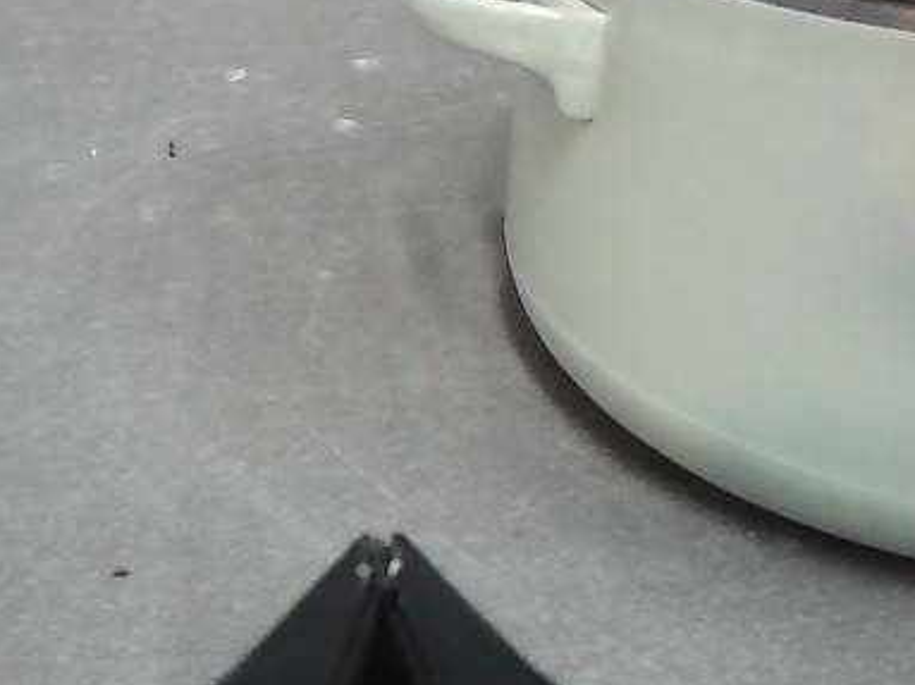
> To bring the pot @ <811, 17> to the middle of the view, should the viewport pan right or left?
Right
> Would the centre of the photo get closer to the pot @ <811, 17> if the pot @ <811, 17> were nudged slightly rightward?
No
